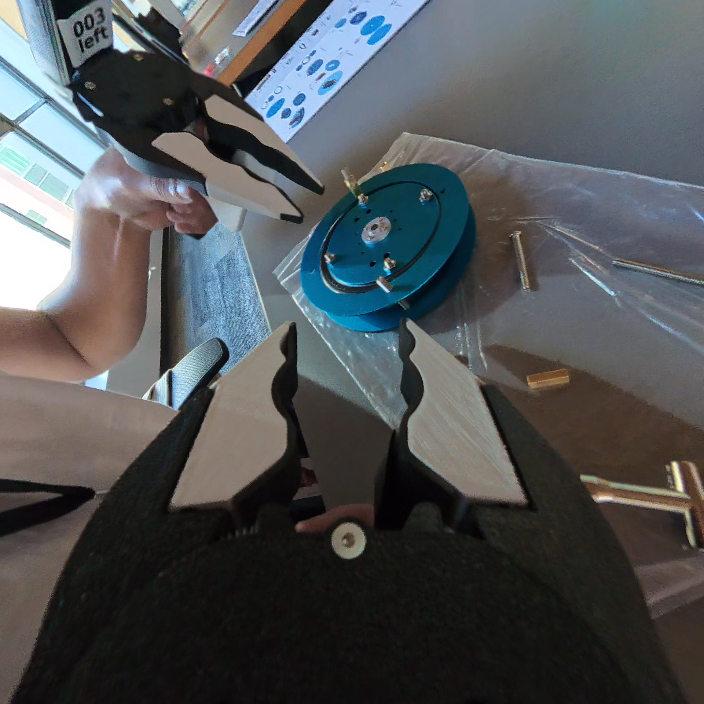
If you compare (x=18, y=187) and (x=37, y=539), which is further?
(x=18, y=187)

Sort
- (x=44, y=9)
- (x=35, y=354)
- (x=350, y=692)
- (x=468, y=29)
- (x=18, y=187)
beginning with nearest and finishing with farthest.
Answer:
(x=350, y=692) → (x=44, y=9) → (x=468, y=29) → (x=35, y=354) → (x=18, y=187)

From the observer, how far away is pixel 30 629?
0.507 ft

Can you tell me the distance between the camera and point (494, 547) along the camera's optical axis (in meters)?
0.054

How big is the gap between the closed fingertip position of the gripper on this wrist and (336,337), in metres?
0.061

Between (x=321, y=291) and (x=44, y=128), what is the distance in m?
4.429

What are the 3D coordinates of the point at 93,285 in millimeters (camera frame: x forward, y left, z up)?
(309, 271, 69)

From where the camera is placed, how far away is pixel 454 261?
0.169 meters

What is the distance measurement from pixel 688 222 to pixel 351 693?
201 mm

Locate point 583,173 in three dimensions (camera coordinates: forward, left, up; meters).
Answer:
(0.164, -0.129, 0.099)

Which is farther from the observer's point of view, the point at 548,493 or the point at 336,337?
the point at 336,337

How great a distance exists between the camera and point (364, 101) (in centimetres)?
33.3

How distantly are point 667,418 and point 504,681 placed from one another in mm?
122

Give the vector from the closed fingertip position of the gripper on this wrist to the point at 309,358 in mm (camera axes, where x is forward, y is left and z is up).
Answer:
(65, 30, -20)

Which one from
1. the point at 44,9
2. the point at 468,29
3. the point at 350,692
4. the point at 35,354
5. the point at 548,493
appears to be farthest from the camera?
the point at 35,354

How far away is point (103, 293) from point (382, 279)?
321 mm

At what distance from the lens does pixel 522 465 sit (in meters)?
0.068

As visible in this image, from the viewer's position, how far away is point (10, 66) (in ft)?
9.202

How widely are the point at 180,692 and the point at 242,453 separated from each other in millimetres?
39

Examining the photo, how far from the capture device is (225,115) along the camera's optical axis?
0.700 ft

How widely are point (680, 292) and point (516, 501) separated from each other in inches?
5.12

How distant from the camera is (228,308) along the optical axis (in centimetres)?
180.6

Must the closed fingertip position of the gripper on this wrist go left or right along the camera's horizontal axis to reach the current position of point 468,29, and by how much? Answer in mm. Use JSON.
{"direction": "right", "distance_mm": 112}

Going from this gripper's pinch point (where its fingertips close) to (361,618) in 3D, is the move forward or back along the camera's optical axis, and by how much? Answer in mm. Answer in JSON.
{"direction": "back", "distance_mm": 109}

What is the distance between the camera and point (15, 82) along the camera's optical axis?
2.826 m

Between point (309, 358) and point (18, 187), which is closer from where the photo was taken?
point (309, 358)

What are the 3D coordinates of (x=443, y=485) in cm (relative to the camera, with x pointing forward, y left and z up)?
(6.4, -2.0, -2.9)
